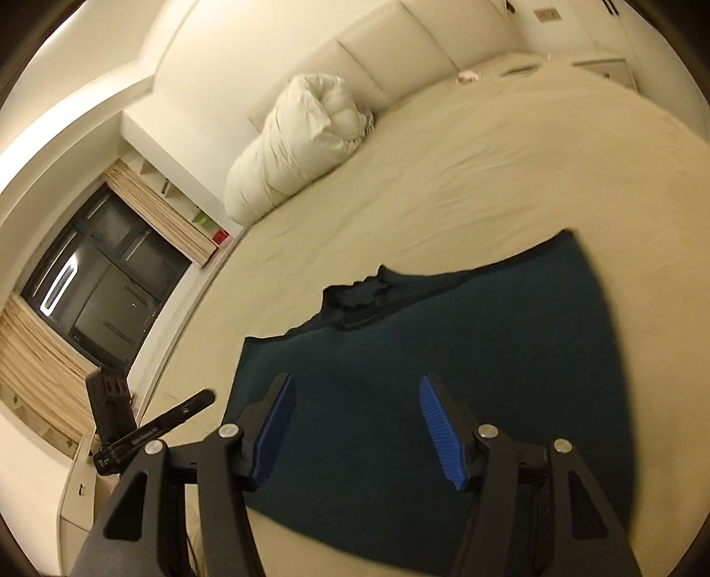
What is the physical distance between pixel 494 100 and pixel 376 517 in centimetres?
88.5

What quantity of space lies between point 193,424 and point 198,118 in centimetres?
240.4

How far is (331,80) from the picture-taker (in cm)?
108.0

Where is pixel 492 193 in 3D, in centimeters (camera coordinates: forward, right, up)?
(32.2, 19.1, 15.7)

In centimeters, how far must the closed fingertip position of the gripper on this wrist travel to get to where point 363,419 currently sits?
11.3

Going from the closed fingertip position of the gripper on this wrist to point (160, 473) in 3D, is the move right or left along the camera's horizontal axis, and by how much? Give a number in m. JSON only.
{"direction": "left", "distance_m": 0.053}

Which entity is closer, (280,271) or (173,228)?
(280,271)

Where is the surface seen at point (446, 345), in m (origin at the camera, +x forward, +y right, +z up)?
(0.203, 0.071, -0.030)

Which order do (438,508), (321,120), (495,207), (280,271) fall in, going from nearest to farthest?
(438,508)
(495,207)
(280,271)
(321,120)

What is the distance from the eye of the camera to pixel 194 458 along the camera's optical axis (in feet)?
0.201

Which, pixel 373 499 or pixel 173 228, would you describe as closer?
pixel 373 499

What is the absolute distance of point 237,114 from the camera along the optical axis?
160.5 cm

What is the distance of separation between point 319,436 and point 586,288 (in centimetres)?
26.2

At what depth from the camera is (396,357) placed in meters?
0.234

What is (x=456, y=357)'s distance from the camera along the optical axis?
0.190 metres

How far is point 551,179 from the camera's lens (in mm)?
257

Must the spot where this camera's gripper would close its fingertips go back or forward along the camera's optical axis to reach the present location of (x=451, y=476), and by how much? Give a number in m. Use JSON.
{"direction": "back", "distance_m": 0.064}

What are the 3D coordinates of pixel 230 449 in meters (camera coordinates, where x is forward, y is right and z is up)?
(0.065, -0.036, -0.041)

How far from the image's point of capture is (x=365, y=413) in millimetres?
225

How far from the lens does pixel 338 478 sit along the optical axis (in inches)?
7.87

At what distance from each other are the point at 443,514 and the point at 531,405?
0.294 ft

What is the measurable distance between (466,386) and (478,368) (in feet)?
0.050

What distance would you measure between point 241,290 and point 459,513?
0.849 meters

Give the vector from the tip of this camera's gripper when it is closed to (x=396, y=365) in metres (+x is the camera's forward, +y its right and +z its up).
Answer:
(0.100, 0.034, -0.014)

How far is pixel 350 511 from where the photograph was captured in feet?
0.563

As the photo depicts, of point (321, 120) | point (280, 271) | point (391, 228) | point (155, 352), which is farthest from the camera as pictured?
point (155, 352)

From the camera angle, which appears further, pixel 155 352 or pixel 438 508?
pixel 155 352
